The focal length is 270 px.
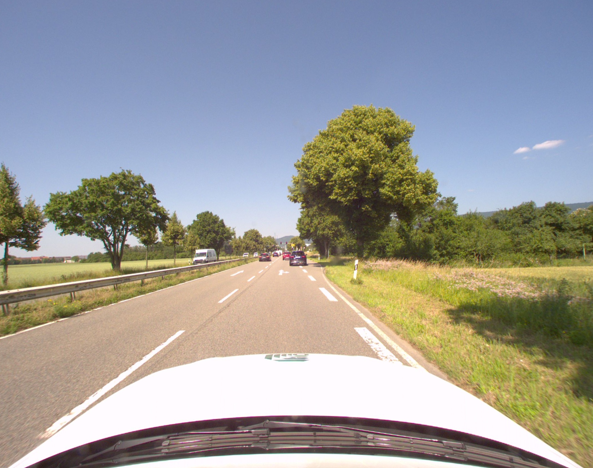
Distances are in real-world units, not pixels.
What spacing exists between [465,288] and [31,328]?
1028 centimetres

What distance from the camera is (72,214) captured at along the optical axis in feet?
89.8

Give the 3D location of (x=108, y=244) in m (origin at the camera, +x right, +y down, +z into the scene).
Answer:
(-21.30, 1.20, 29.54)

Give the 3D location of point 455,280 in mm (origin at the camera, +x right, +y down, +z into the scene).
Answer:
(4732, 1390, 8299)

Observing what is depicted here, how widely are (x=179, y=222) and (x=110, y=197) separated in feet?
81.3

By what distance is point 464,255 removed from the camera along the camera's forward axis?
119 feet

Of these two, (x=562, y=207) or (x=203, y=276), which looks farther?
(x=562, y=207)

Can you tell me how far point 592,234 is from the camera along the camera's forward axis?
37.4 metres

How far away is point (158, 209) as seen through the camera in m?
31.6

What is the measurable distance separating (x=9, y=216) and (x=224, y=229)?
171 feet

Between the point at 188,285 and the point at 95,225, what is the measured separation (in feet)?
67.6

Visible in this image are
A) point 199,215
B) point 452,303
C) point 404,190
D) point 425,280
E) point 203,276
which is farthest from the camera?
point 199,215

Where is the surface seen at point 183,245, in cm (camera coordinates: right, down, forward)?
(-2583, 254, 6047)

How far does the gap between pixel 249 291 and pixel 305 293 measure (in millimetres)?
2246

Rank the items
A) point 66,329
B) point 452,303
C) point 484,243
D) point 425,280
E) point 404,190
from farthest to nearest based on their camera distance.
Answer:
point 484,243
point 404,190
point 425,280
point 452,303
point 66,329

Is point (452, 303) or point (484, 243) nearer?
point (452, 303)

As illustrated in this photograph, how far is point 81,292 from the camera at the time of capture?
910 cm

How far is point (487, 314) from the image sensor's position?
5.77 metres

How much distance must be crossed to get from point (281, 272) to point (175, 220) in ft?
127

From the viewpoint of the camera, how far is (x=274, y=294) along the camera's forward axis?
32.0ft

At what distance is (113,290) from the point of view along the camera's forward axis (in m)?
10.1

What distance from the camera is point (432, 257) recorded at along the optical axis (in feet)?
90.1

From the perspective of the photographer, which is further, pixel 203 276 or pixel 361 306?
pixel 203 276
